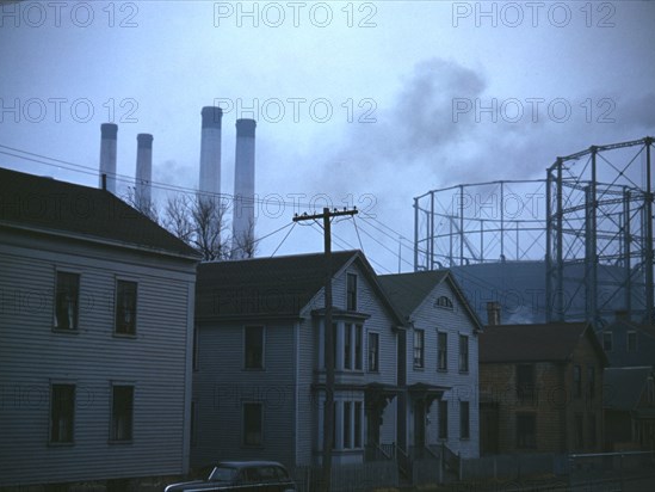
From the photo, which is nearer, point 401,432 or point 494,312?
point 401,432

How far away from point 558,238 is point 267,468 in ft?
154

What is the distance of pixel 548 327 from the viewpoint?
5337 cm

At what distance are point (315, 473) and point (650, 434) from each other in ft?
109

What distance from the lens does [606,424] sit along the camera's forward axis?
5742cm

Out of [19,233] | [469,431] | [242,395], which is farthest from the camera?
[469,431]

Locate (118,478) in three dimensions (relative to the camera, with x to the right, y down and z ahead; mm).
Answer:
(-6076, 6754, 28175)

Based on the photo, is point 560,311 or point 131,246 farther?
point 560,311

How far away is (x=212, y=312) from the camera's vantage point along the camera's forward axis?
125ft

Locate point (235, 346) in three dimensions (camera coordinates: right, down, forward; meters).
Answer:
(-3.57, 3.92, 37.60)

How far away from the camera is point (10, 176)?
29.3 metres

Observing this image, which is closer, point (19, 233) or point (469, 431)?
point (19, 233)

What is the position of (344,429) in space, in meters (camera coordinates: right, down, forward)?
(0.65, 7.10, 37.50)

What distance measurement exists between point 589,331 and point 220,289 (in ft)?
77.2

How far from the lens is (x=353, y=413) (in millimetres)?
37997

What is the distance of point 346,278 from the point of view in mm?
38873

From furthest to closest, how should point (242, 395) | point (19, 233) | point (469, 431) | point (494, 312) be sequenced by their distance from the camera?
point (494, 312)
point (469, 431)
point (242, 395)
point (19, 233)

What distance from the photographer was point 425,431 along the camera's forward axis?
4342cm

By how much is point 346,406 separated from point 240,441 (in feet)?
14.2

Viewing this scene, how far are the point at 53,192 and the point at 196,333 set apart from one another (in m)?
10.4

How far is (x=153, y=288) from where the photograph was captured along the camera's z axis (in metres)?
30.0

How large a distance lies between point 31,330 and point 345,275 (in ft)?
50.4

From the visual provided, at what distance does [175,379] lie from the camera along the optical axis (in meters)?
30.6
